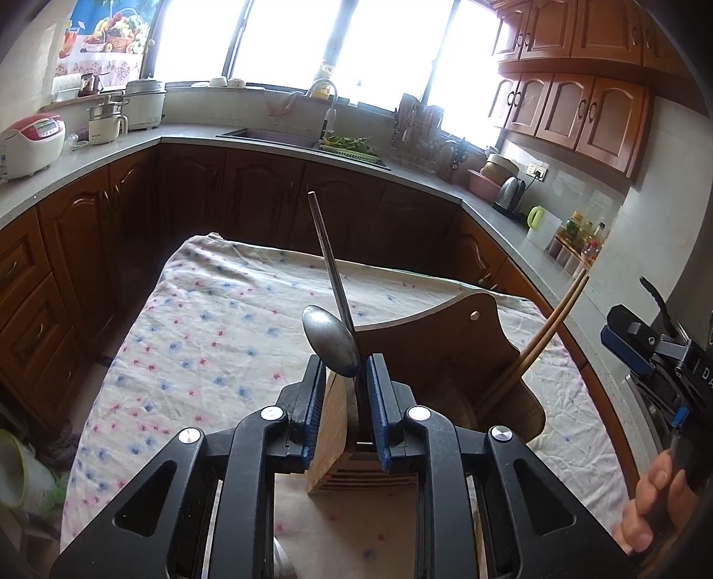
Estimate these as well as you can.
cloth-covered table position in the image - (214, 321)
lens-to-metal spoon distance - 100 mm
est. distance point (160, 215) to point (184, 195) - 193 mm
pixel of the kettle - (508, 193)
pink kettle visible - no
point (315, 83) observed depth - 1174 mm
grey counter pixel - (133, 147)
